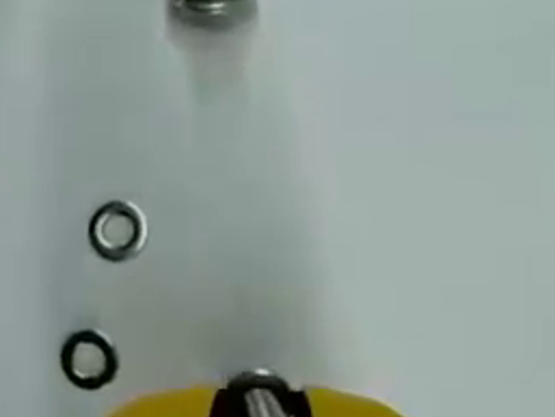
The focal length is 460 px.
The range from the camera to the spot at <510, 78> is 6.9 inches.
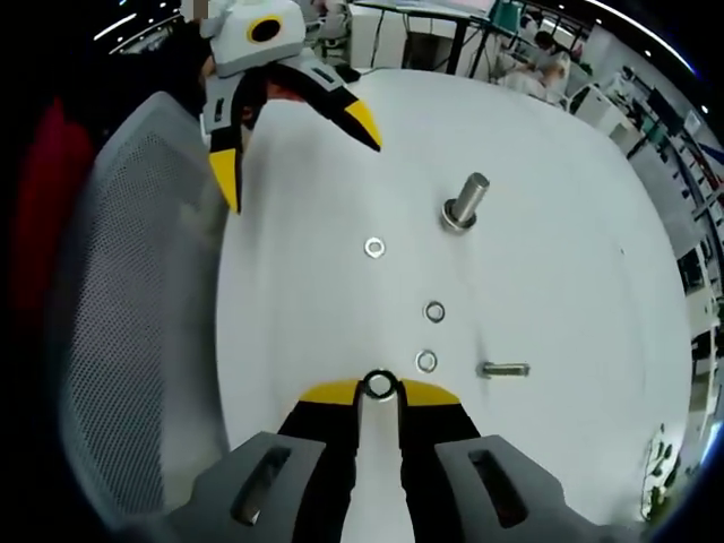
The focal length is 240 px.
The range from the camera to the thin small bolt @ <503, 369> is 5.7 inches.
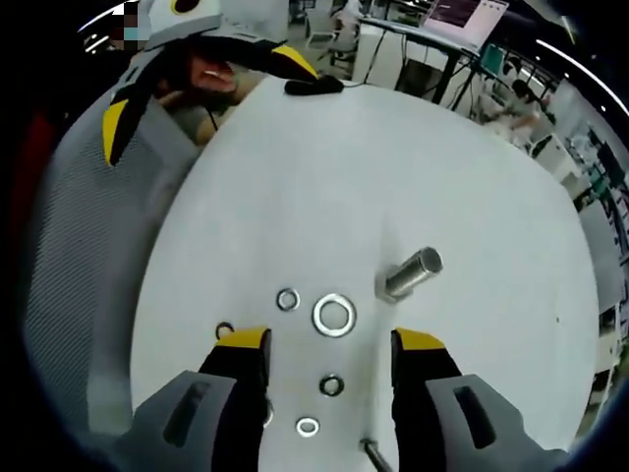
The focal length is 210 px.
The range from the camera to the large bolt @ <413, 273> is 4.8 inches.
